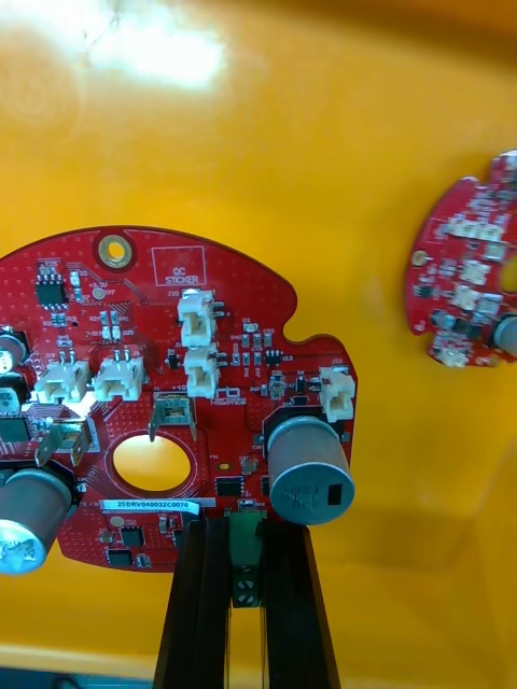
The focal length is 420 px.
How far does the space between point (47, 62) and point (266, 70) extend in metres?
0.079

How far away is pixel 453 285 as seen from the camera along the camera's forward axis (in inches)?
6.91

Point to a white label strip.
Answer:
(151,504)

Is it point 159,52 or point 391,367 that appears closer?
point 159,52

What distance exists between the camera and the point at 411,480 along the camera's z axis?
0.760ft

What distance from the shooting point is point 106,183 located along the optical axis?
0.551 ft

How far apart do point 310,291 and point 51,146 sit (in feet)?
0.392

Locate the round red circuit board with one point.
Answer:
(184, 398)

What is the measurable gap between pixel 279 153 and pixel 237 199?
0.024 metres

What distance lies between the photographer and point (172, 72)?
0.506ft

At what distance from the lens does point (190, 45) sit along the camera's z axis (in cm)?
15.1

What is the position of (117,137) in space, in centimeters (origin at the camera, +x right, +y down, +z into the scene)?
(-5.0, -7.6, 16.2)

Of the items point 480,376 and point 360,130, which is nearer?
point 360,130

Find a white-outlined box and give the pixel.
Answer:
[178,263]

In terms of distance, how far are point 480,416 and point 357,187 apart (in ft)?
0.442

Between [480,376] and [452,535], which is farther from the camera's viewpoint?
[452,535]

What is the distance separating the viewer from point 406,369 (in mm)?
205

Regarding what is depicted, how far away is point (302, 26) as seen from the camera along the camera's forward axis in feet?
0.492

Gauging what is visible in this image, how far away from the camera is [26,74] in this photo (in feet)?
0.501

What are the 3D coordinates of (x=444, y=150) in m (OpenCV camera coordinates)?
(0.078, -0.073, 0.167)
